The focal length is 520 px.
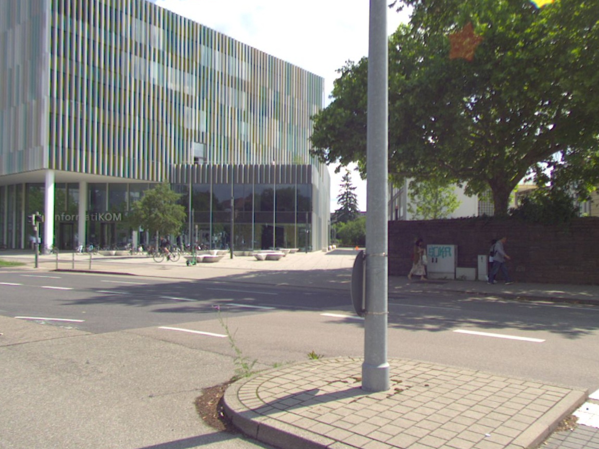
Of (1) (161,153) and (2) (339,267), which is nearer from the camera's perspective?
(2) (339,267)

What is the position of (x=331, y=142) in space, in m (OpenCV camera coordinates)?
(1.11, -2.72, 17.80)

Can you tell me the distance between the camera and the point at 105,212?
62689 millimetres

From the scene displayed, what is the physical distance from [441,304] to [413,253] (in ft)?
24.2

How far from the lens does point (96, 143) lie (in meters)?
55.1

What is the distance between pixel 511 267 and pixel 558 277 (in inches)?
66.4

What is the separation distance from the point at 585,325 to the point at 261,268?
68.2ft

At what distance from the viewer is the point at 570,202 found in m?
18.1

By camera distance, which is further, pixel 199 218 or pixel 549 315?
pixel 199 218

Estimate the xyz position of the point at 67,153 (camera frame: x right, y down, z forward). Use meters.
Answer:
(-22.95, -6.79, 52.54)

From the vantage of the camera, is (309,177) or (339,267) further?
(309,177)

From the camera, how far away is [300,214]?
60.6 meters

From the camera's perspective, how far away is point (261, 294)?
15.6 m

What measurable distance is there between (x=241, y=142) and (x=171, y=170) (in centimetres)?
1242

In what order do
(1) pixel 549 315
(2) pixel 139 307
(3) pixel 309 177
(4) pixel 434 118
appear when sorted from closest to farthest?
(1) pixel 549 315
(2) pixel 139 307
(4) pixel 434 118
(3) pixel 309 177

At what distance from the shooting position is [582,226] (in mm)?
17763

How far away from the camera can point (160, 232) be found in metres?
42.6

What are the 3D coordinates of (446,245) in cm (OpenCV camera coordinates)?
(578, 81, 2016)

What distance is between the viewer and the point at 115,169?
56403 mm

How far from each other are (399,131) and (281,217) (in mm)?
45701

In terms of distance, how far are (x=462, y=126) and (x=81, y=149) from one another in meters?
47.2

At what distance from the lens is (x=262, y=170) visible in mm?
61132

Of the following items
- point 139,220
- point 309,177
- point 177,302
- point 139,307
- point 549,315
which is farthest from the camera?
point 309,177
